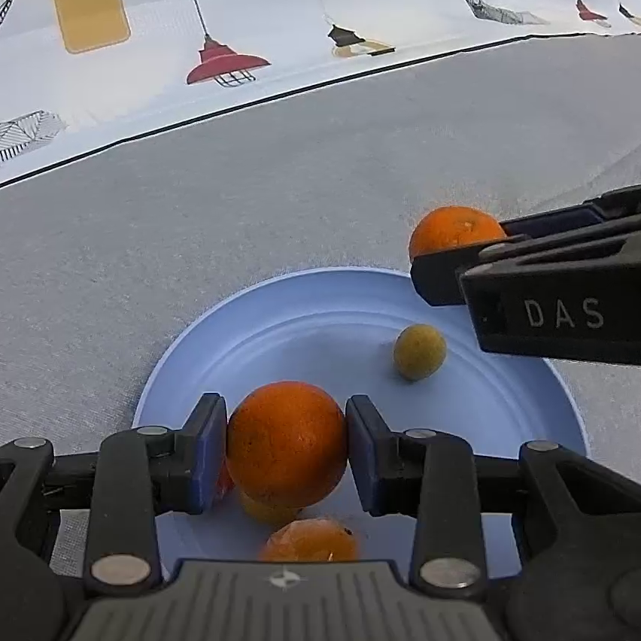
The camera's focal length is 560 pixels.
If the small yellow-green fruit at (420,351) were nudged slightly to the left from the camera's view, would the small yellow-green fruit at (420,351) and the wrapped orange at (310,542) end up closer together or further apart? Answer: closer together
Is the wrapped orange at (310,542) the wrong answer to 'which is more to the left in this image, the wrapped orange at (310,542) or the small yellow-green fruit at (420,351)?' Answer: no
